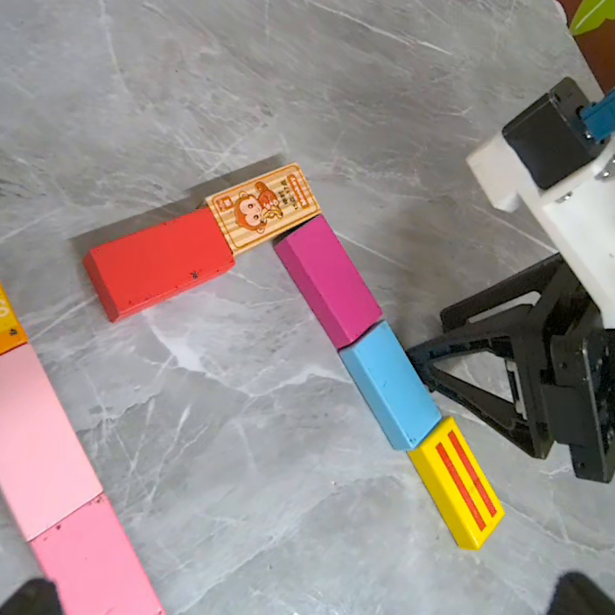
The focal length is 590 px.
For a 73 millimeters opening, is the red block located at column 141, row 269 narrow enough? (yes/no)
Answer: yes
